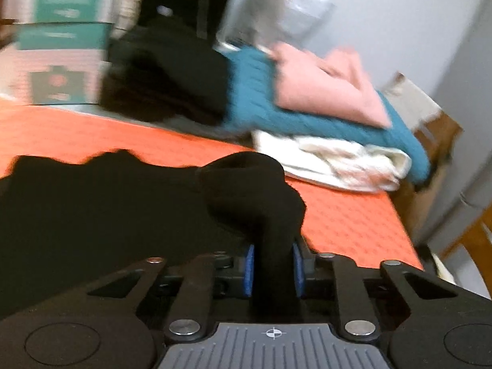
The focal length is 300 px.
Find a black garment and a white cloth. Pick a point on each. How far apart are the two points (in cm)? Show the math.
Black garment: pixel (165, 72), depth ≈ 38.6 cm
White cloth: pixel (338, 163), depth ≈ 49.5 cm
Offset in the image plane ≈ 28.9 cm
Depth offset = 49.5 - 38.6 = 10.9 cm
Total distance = √(offset in the image plane² + depth offset²) = √(28.9² + 10.9²) = 30.9 cm
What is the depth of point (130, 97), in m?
0.43
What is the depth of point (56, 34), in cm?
34.0
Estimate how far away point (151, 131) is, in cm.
45.6
